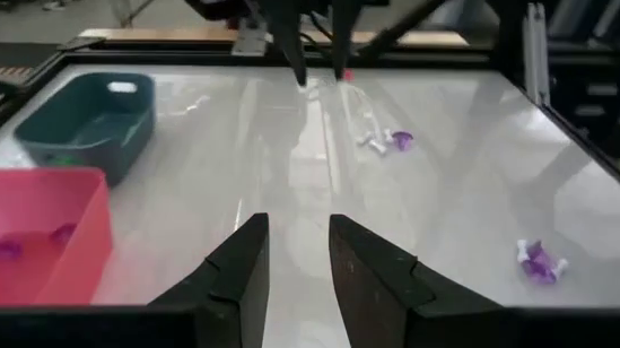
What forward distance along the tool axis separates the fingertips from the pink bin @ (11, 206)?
About 181 mm, forward only.

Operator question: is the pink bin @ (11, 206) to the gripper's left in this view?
Yes

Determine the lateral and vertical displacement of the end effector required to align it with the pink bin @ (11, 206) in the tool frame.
Move 228 mm left and 82 mm down.

